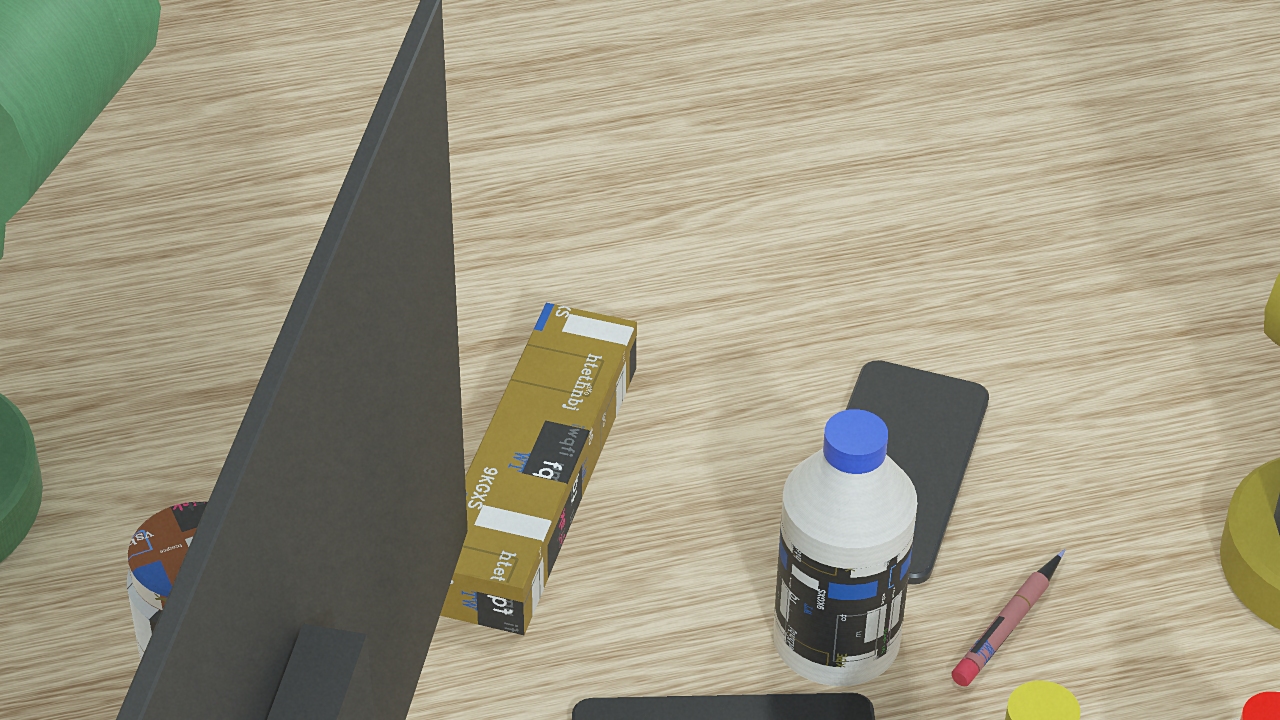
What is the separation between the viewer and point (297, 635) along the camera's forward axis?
3.417 feet

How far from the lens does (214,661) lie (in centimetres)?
93.2

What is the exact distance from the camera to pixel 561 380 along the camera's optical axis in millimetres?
1476

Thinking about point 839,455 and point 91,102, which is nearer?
point 91,102

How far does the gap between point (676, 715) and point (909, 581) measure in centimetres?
15.3

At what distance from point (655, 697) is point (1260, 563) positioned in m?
0.315

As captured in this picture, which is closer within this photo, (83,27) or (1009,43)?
(83,27)

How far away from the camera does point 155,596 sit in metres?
1.228

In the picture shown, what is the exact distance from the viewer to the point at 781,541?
1343 millimetres

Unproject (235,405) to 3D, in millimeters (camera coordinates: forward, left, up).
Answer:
(1513, 223, -25)

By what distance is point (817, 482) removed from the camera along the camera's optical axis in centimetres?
130.8

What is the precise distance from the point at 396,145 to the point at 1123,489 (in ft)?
1.810

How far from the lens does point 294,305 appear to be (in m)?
0.991

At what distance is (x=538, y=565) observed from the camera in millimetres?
1396

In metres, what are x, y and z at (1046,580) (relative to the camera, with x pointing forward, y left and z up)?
(1.418, -0.210, -0.114)

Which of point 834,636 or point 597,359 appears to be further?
point 597,359

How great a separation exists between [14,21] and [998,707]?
585 mm
